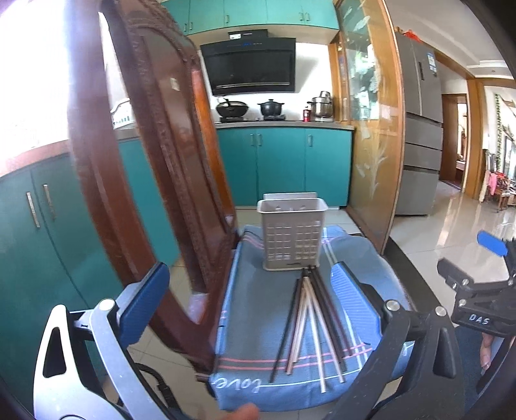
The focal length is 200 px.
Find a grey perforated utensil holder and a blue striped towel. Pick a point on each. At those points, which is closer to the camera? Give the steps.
Grey perforated utensil holder: pixel (292, 234), depth ≈ 40.8 cm
Blue striped towel: pixel (258, 306), depth ≈ 34.5 cm
Compare the depths: 34.5 < 40.8
Closer: blue striped towel
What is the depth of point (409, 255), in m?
1.03
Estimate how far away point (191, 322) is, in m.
0.20
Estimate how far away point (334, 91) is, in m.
1.76
